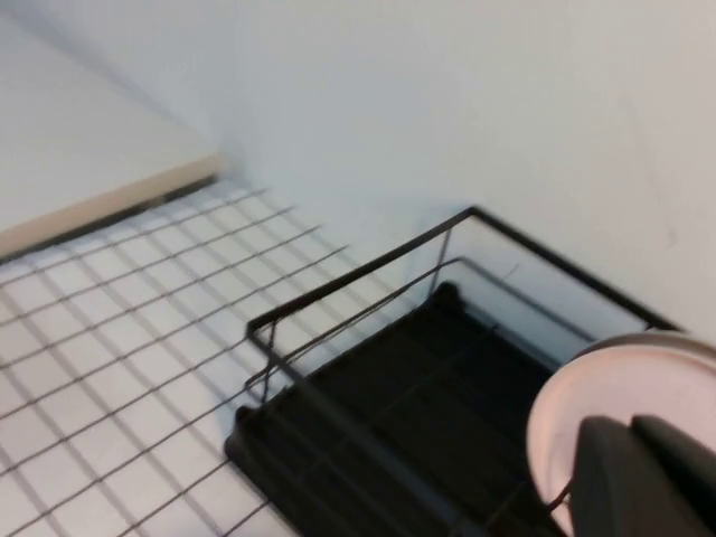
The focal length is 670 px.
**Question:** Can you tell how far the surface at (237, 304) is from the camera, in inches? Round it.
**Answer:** It's roughly 25 in from the lens.

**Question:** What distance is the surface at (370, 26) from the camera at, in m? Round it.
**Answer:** Roughly 0.59 m from the viewpoint.

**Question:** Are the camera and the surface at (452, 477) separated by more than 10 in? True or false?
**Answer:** True

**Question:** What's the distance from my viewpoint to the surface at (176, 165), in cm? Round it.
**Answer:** 78 cm, roughly.

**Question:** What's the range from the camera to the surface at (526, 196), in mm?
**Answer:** Close to 550 mm.

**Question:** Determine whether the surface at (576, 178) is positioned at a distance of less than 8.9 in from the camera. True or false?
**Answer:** False

